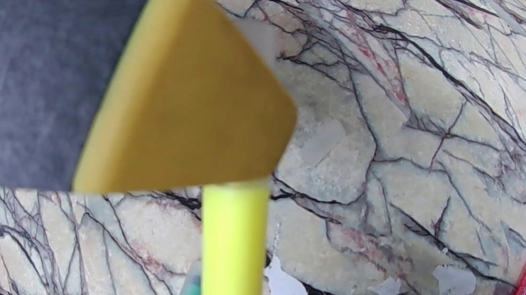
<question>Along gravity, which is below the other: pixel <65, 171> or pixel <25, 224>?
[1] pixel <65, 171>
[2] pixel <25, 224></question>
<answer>[2] pixel <25, 224></answer>
